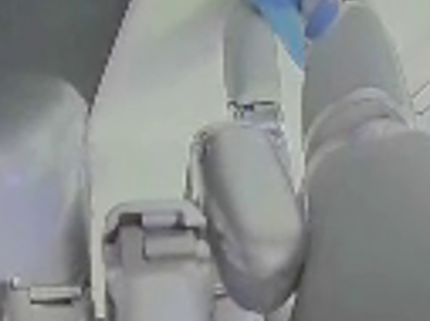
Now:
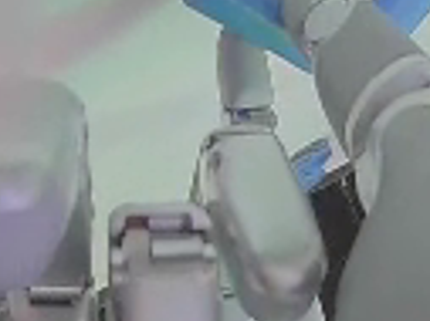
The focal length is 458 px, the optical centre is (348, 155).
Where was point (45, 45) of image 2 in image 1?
[198, 54]
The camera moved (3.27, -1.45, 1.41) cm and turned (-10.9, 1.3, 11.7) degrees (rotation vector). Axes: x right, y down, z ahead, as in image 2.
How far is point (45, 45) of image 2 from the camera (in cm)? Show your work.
Same point in image 1: (198, 54)
Lens distortion: too large to triangulate
Depth by eye: about 11.8 cm
